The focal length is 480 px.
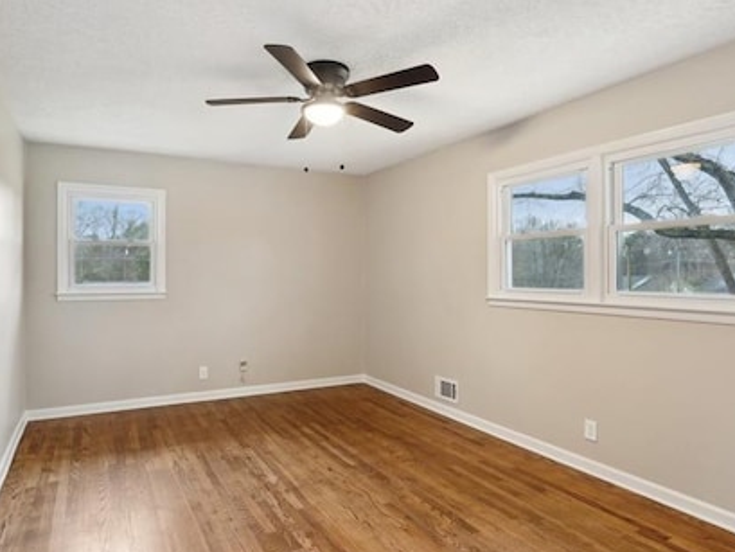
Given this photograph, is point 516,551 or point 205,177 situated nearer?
point 516,551

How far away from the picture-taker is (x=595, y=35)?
8.35 ft

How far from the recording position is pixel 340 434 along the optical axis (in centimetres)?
396

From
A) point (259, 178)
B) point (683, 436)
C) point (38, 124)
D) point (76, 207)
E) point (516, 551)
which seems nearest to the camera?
point (516, 551)

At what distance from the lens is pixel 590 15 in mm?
2348

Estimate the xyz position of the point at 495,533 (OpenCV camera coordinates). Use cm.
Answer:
(63, 131, 257)

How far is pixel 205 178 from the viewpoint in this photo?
4.79 metres

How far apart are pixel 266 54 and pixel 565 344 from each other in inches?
108

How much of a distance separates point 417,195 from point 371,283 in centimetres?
125

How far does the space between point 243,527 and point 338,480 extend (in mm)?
768

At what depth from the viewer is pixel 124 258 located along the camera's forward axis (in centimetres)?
443

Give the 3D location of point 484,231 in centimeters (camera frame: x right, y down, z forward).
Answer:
(96, -38, 420)

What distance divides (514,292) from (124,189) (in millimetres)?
3634

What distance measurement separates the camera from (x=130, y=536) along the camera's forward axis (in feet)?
7.59

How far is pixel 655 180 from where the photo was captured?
3.14 m

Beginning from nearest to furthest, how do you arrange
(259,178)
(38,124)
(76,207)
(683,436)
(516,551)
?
(516,551)
(683,436)
(38,124)
(76,207)
(259,178)

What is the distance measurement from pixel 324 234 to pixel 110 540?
12.5 feet

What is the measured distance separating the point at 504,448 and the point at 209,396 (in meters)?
2.84

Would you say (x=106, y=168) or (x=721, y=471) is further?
(x=106, y=168)

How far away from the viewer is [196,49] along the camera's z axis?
2423 mm

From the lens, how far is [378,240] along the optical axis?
18.3 feet

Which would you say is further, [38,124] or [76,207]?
[76,207]

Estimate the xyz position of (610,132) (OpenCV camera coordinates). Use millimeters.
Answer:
(1530, -929, 3282)
